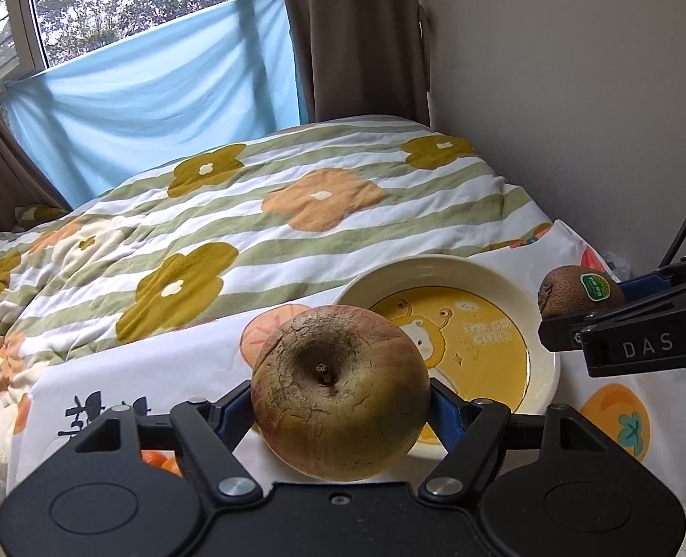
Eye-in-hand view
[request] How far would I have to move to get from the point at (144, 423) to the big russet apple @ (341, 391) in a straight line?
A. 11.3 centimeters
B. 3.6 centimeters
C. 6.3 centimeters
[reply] C
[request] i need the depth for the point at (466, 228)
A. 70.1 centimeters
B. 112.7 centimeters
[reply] A
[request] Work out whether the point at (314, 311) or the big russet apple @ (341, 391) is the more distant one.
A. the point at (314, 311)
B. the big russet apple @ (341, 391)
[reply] A
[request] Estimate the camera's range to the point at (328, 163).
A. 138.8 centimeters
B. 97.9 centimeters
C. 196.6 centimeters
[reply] B
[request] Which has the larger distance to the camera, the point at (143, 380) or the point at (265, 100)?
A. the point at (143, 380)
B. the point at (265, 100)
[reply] B
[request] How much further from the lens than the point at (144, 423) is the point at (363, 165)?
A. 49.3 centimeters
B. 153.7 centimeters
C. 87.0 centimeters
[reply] C
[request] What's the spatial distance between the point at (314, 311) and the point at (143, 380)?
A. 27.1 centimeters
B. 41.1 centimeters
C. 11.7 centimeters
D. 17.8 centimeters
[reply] A
